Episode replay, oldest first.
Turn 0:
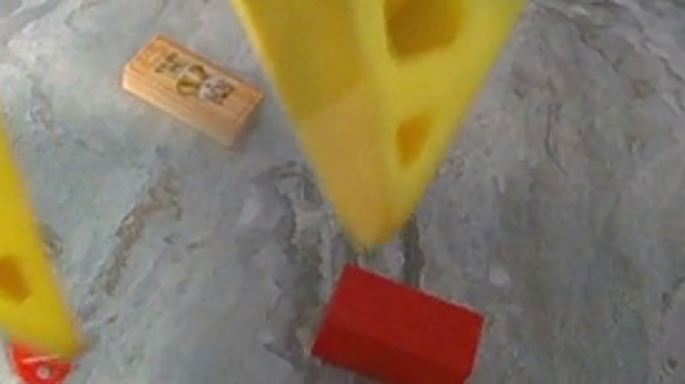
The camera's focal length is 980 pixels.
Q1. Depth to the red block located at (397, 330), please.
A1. approx. 15.0 inches

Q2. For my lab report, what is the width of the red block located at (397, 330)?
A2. approx. 1.5 inches

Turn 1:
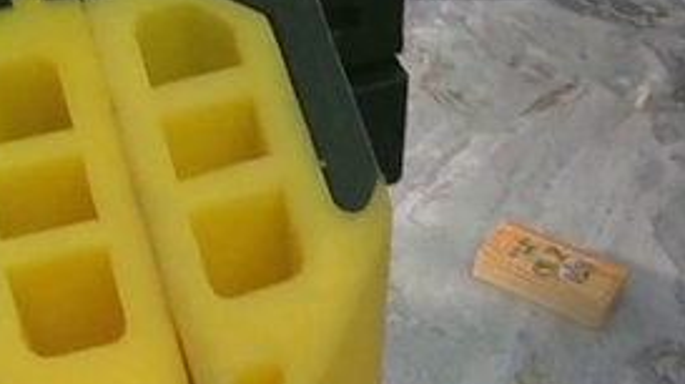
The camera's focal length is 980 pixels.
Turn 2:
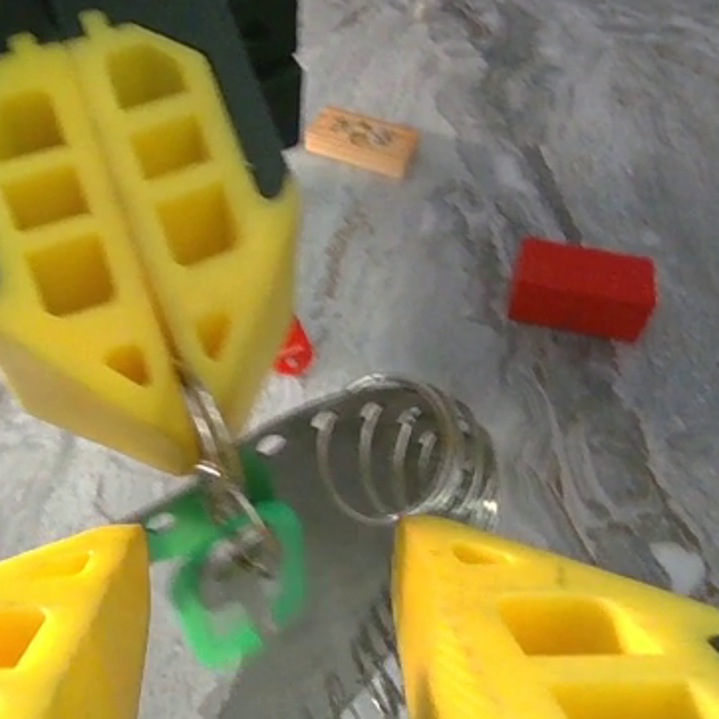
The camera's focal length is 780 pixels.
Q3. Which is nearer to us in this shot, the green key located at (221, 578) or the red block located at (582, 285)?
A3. the green key

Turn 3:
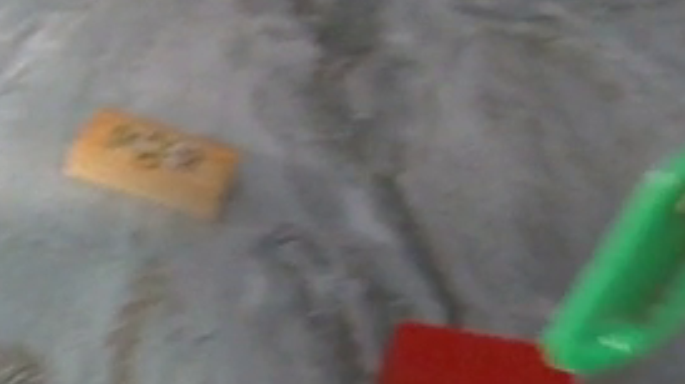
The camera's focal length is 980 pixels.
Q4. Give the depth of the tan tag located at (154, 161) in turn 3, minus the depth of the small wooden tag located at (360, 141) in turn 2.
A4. -2.7 inches

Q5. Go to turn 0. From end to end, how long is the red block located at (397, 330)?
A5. approx. 2.4 inches

